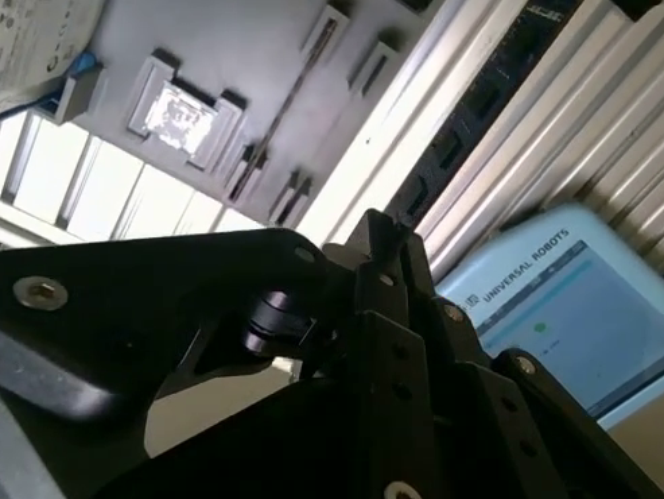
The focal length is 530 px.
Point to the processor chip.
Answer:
[182,115]

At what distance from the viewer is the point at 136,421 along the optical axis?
0.073 m

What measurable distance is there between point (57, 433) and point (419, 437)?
0.153ft

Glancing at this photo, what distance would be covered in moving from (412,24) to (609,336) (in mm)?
289

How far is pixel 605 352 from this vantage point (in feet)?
1.399

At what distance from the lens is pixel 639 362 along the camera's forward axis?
1.408 ft

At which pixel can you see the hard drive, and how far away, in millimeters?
[19, 15], 252 millimeters

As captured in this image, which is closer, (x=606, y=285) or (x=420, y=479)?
(x=420, y=479)

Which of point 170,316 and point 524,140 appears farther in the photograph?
point 524,140

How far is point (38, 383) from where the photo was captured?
6.8cm

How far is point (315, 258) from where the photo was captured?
112mm

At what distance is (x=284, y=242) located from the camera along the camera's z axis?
112mm

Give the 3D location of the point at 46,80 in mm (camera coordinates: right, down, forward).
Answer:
(-160, -95, 311)

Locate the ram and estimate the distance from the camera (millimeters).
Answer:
[497,82], 135 millimeters

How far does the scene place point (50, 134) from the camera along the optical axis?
1.257 feet

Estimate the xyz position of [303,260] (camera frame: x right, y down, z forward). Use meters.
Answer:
(-0.006, 0.002, 0.109)

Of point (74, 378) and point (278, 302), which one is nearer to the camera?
point (74, 378)

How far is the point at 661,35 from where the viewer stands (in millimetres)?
331

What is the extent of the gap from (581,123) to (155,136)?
0.294 m

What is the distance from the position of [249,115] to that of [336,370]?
0.294 meters
